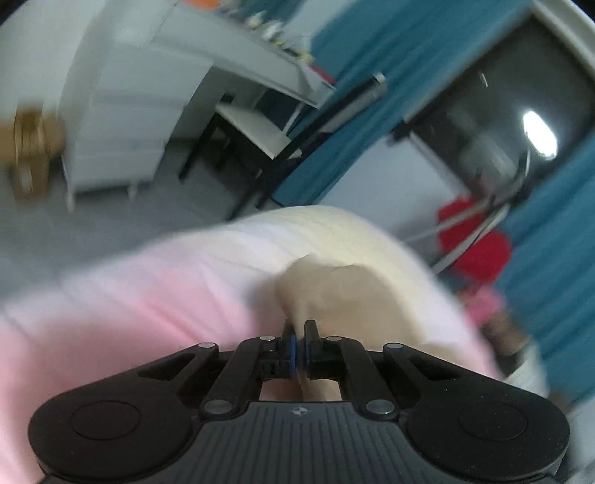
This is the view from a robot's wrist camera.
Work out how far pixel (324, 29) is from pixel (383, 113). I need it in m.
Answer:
The distance is about 0.677m.
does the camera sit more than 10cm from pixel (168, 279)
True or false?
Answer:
true
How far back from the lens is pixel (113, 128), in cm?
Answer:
Roughly 61.5cm.
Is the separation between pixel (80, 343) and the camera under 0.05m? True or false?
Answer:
false
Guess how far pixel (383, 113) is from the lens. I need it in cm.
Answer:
The camera is 125.6cm from pixel (383, 113).
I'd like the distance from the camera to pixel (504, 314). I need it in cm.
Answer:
The camera is 109.3cm from pixel (504, 314).
